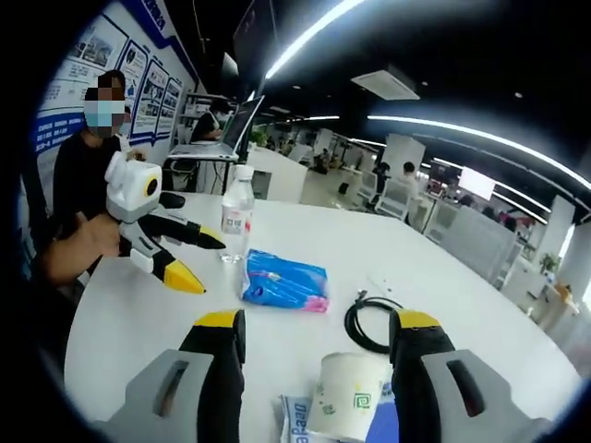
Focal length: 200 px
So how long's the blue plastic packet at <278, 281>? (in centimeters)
12.9 centimeters.
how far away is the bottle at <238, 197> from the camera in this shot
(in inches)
11.7 inches.
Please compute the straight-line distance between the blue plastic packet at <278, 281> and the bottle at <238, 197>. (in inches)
5.8 inches.
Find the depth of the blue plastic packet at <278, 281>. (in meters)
0.282 meters.
